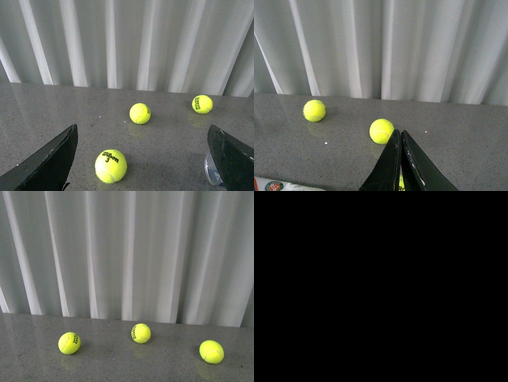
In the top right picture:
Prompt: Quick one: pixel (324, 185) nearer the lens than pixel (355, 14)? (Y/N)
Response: Y.

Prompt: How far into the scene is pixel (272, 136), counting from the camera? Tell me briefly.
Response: The distance between the lens and pixel (272, 136) is 478mm.

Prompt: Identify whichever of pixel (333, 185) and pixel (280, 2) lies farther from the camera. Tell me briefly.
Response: Comparing pixel (280, 2) and pixel (333, 185), the more distant object is pixel (280, 2).

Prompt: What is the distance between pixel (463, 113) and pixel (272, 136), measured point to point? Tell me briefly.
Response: Measured point to point, pixel (463, 113) and pixel (272, 136) are 624mm apart.

